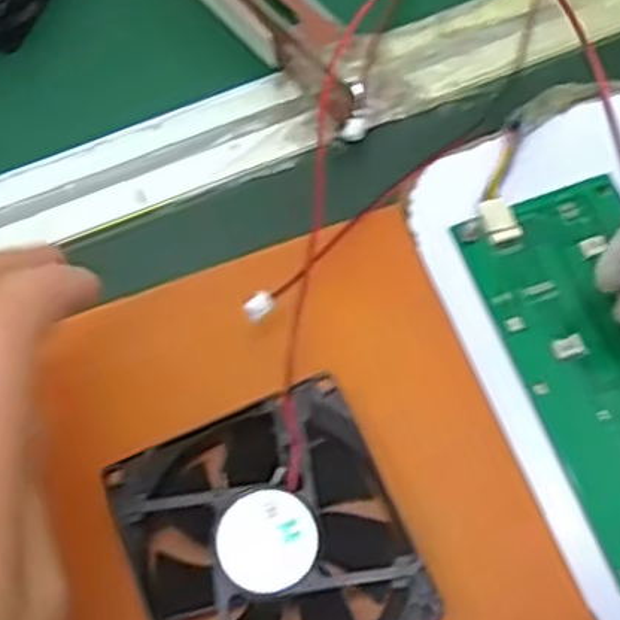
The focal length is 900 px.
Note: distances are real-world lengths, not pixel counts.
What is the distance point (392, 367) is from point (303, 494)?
0.064m

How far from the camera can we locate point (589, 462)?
0.306m

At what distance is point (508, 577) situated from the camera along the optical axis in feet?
0.963

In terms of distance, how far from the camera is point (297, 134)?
0.375m

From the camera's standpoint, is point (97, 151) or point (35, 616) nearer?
point (35, 616)

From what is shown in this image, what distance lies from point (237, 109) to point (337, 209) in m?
0.062

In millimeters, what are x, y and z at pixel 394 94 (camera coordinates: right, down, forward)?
(36, -92, 379)

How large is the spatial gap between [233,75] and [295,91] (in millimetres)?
94

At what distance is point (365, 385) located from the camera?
1.045ft

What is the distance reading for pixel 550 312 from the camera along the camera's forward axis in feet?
1.062

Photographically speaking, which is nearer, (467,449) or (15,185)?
(467,449)

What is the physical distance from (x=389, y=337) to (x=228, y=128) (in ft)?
0.403

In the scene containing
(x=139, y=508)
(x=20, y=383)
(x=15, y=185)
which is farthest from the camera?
(x=15, y=185)

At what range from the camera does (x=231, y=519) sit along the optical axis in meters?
0.275

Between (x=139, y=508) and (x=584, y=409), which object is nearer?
(x=139, y=508)

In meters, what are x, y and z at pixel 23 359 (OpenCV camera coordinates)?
(-0.067, 0.011, 0.209)

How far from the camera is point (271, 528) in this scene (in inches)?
10.78

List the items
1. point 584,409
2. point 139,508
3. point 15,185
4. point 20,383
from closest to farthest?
point 20,383 < point 139,508 < point 584,409 < point 15,185

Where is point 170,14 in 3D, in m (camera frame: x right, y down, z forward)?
(-0.072, -0.152, 0.448)

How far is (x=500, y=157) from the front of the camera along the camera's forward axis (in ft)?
1.124

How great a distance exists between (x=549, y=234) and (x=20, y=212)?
21.3cm

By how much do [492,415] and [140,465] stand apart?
11.9 cm

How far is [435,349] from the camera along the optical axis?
32.2 cm
